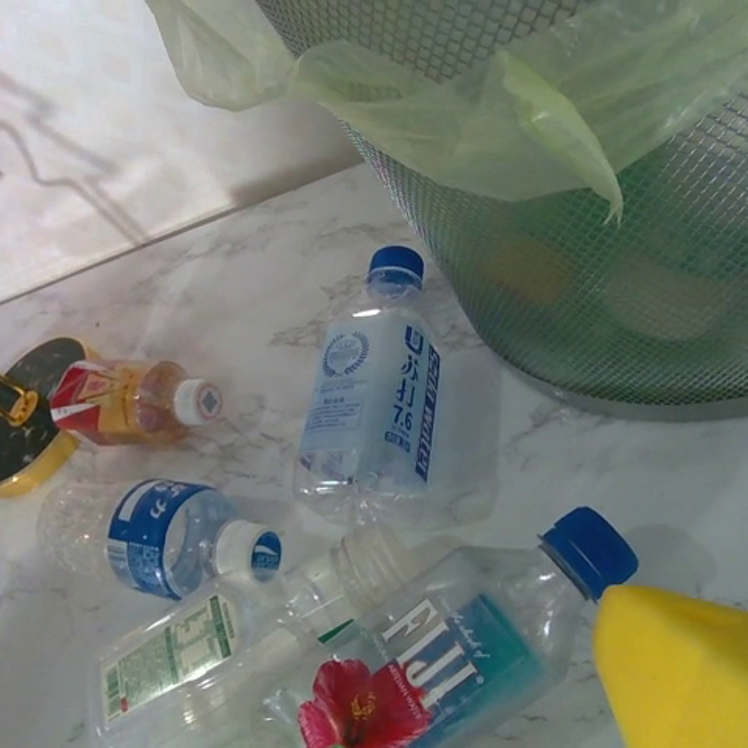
Q: Under the rule 'ignore the thin liner unless it is the nearer of it and the blue-labelled bottle at (173, 530) to the lens', is the thin liner ignored?
A: no
Q: Which way should the blue-labelled bottle at (173, 530) slide to get closer to the centre of the photo, right or left?
A: right
Q: Which way should the wrist shift in the image, right or left, to go from hovering above the thin liner to hovering above the blue-labelled bottle at (173, 530)?
A: left
Q: If the aim is to nudge the amber bottle at (127, 398) so it ends up further from the thin liner, should the gripper contact the amber bottle at (127, 398) on its right or left side from the camera's perspective?
A: right
Q: Suppose a cable pulls the blue-labelled bottle at (173, 530) and the FIJI bottle at (462, 655) toward the lens at the same speed. Does the FIJI bottle at (462, 655) arrive first?
A: yes
Q: Which side edge, left or right, would the amber bottle at (127, 398) leave the frame through if it took the longest horizontal path out?
A: right
